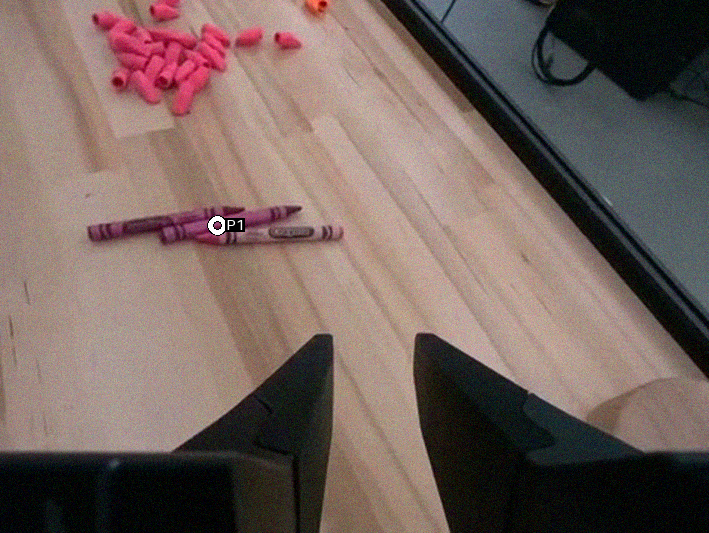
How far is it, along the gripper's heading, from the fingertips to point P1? roughly 18.8 centimetres
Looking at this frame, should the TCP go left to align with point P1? yep
